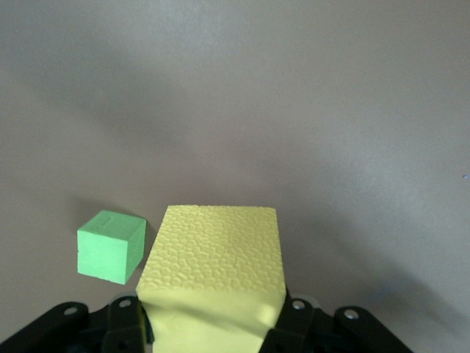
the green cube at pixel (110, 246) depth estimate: 13 in
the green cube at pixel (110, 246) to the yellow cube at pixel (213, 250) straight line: 10 in
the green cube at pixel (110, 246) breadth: 3 in
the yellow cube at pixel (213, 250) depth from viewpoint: 5 in
